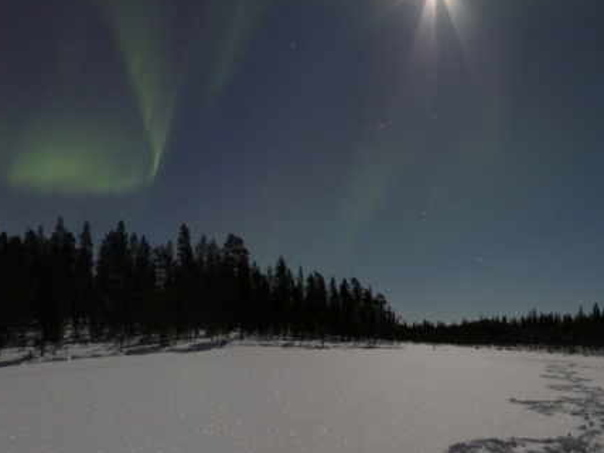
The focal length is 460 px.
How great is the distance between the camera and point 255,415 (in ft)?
39.4

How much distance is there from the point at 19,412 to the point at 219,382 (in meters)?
8.05

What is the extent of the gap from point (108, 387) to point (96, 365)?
44.4 ft

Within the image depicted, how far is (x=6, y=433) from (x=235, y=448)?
5.16m

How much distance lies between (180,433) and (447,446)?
567cm

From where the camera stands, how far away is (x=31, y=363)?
117 feet

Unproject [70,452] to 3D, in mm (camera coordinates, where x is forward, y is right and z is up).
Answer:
(8200, -4348, -4200)

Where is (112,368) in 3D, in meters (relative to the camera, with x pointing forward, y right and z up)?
(26.08, -11.29, -8.43)

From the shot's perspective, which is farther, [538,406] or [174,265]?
[174,265]

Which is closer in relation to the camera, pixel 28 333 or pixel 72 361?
pixel 72 361

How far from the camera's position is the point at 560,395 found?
1913 centimetres

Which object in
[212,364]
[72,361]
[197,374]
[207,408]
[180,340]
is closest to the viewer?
[207,408]

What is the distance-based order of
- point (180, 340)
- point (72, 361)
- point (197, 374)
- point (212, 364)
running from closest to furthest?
point (197, 374) < point (212, 364) < point (72, 361) < point (180, 340)

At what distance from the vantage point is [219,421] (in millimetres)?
11175

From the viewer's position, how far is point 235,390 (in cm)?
1659

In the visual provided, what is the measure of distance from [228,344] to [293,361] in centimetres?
2828

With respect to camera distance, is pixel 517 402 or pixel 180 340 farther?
pixel 180 340

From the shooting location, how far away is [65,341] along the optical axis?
59228 millimetres

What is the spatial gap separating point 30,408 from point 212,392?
5623 millimetres

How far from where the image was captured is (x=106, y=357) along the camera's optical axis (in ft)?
131

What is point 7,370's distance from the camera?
1105 inches

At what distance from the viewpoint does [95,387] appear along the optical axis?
17.3 m

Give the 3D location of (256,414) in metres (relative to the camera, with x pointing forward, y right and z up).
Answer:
(12.18, -1.32, -5.09)
